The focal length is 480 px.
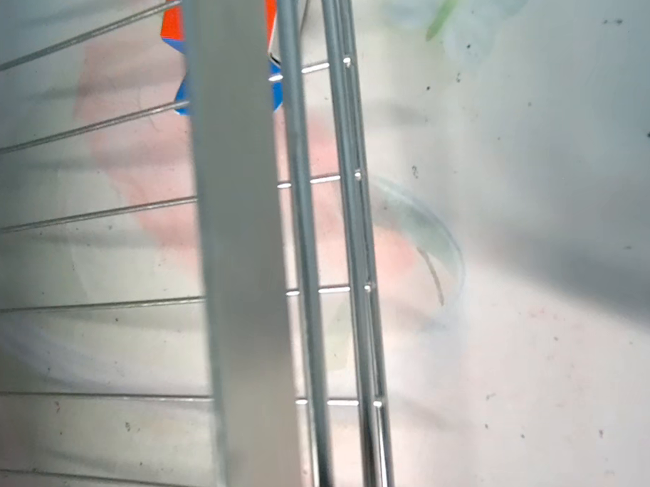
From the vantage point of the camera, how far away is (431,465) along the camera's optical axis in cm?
15.0

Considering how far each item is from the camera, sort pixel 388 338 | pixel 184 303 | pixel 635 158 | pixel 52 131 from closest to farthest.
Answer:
1. pixel 635 158
2. pixel 388 338
3. pixel 184 303
4. pixel 52 131

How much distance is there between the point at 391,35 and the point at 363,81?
16 mm

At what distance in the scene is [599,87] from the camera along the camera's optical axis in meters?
0.130

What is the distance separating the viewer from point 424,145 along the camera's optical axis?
15.0cm

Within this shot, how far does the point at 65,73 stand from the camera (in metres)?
0.217

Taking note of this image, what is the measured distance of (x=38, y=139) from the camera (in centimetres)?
22.5

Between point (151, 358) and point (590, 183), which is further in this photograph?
point (151, 358)

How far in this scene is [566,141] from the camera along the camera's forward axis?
133 millimetres

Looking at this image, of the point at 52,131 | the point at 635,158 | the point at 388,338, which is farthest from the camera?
the point at 52,131

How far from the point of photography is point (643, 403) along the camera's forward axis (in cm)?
12.5

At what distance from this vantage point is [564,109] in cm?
13.4

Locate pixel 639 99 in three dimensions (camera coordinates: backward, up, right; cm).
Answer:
(-12.6, 3.6, 8.5)

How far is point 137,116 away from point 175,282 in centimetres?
6.4

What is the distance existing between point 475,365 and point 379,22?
106 mm

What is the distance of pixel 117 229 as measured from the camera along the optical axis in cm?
20.5

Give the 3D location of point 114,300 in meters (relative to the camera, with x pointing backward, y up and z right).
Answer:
(-0.206, -0.023, -0.086)

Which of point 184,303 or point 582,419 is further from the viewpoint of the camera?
point 184,303

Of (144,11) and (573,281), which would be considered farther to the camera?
(144,11)

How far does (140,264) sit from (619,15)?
0.600 feet

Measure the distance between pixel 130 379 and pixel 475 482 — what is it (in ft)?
0.461

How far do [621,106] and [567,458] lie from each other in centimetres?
9.4

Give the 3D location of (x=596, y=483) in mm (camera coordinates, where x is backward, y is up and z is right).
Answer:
(-130, -64, 77)
